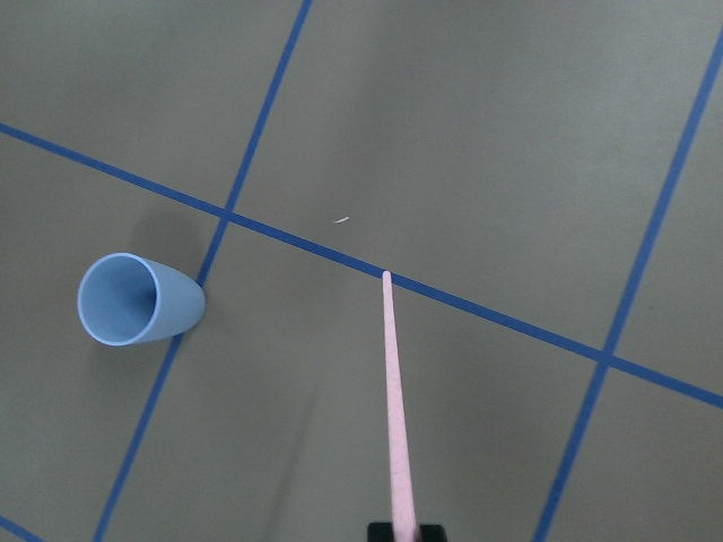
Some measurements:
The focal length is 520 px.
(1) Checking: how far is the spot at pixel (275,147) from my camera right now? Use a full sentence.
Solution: The distance between the lens and the spot at pixel (275,147) is 549 millimeters.
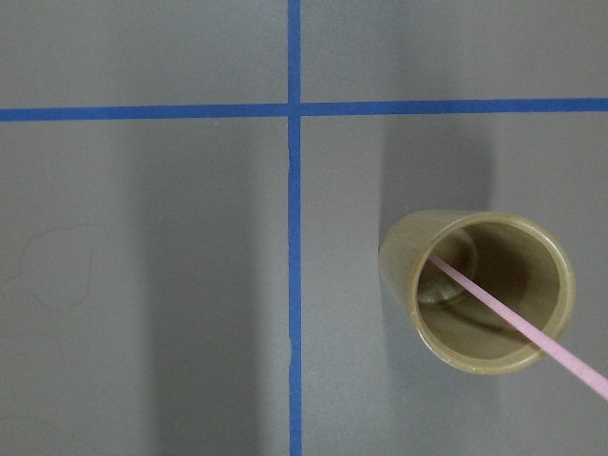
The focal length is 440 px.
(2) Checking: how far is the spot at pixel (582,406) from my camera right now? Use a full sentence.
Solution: The distance between the lens and the spot at pixel (582,406) is 349 millimeters.
